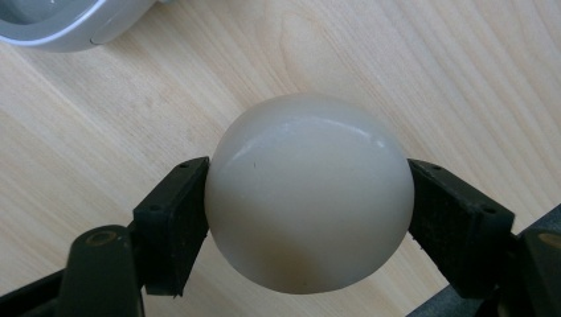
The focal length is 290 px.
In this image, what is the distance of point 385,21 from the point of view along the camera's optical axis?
0.16 metres

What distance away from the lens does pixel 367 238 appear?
0.08 m

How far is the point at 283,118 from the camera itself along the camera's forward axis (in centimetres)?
7.3

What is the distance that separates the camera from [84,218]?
178 mm

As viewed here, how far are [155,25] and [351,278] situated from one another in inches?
5.99

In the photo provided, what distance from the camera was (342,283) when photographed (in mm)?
84

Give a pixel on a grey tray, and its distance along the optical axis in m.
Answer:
[60,27], 0.098 m

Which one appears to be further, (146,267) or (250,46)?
(250,46)

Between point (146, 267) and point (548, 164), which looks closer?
point (146, 267)

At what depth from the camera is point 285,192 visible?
2.99 inches

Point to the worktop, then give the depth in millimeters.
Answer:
[476, 79], 170 millimeters

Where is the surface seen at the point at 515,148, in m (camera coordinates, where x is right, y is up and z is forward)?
(0.153, 0.007, 0.185)

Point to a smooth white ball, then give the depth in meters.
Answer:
[308,192], 0.076 meters

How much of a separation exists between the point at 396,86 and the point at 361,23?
0.135 feet

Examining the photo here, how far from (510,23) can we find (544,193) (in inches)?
4.63

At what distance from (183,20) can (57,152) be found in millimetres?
106

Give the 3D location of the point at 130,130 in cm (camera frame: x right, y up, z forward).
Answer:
(-8.6, 1.7, 16.5)

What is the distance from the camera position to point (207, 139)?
0.555 ft

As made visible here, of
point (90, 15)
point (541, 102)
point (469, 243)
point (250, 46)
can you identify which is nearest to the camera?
point (469, 243)

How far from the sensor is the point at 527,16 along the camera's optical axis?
0.534ft
